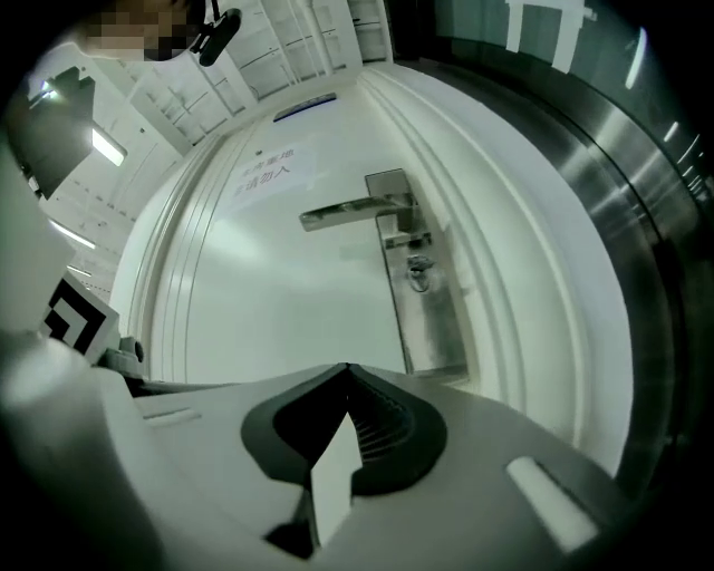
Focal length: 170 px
Q: What depth does the camera see the lock plate seen at (422, 300) at? [centimeters] Tell me briefly.
A: The lock plate seen at (422, 300) sits about 18.7 centimeters away.
Q: For this image, determine the depth of the spot seen at (420, 268). [centimeters] Tell me briefly.
A: It's about 19.4 centimeters away.
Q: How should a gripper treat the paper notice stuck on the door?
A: Avoid snagging or tearing it
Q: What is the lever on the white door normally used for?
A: Opening the door
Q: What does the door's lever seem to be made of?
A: Shiny metal
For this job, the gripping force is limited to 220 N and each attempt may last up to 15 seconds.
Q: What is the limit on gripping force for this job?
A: The gripping force is limited to 220 N.
Q: How far away from the viewer does the spot at (365, 204) sit? [centimeters] Tell me briefly.
A: The depth is 17.1 centimeters.
